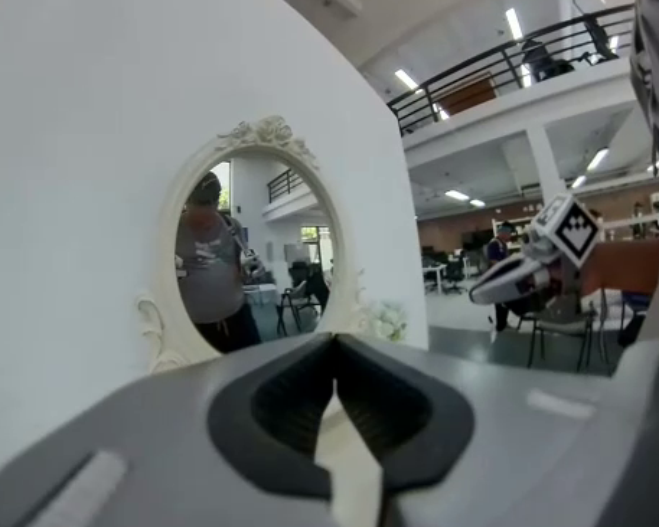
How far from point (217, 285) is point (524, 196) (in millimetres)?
7402

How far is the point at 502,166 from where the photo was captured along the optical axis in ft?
10.68

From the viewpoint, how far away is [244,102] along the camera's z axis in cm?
47.0

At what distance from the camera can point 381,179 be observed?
94.3 cm

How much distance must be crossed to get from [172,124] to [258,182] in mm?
263

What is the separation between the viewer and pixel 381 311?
77.0cm

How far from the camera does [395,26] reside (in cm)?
253.2

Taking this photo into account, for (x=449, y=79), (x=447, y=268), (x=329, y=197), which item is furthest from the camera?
(x=447, y=268)

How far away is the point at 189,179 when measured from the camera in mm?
394

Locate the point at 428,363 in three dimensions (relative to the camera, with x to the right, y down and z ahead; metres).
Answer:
(0.037, 0.039, 0.077)

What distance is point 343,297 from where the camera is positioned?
0.69 meters

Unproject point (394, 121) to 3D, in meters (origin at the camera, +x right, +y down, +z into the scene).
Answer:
(0.432, -0.913, 1.186)

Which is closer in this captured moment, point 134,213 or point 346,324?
point 134,213

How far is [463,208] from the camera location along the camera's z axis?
558.3cm

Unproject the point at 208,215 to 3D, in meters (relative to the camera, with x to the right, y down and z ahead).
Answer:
(-0.279, -0.104, 0.449)

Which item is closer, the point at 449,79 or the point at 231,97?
the point at 231,97

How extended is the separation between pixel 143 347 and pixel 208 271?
0.21 metres

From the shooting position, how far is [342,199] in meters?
0.70

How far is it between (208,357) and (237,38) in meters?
0.93

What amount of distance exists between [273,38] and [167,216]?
777mm

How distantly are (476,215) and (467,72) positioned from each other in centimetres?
423.2

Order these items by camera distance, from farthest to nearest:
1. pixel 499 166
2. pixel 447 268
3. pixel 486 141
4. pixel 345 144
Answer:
pixel 447 268 > pixel 499 166 > pixel 486 141 > pixel 345 144
